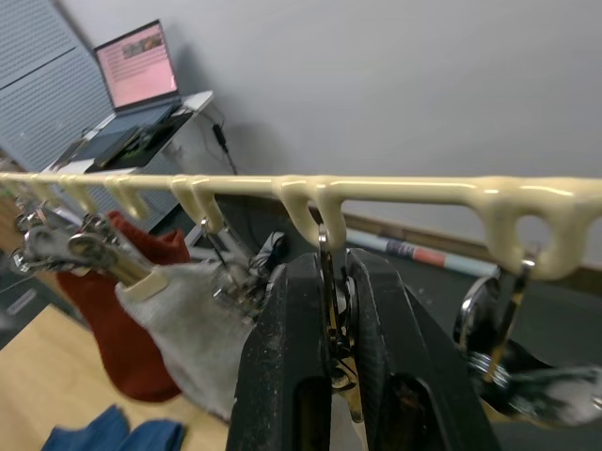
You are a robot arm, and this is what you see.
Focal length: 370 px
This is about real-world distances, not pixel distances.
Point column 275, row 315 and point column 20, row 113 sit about 176 cm from each other.
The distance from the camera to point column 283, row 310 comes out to 7 cm.
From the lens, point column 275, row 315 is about 7 cm away.
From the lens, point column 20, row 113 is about 139 cm away.
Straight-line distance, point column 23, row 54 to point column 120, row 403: 150 cm.
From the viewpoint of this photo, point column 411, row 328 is 7 cm away.
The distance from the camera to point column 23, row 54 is 135 cm.
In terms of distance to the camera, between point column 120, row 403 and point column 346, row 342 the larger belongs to point column 120, row 403.
